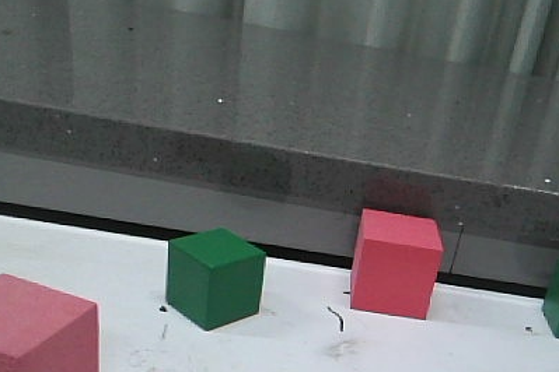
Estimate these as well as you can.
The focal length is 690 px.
Does nudging the pink-red cube seen at 9,358 toward the left edge of the picture mean closing in on the green cube seen at 215,277 sideways?
No
If you cut out the pink-red cube seen at 9,358 and the green cube seen at 215,277 and pasted them in a row reversing their left-to-right order, which would be leftmost, the green cube seen at 215,277 or the pink-red cube seen at 9,358?
The green cube
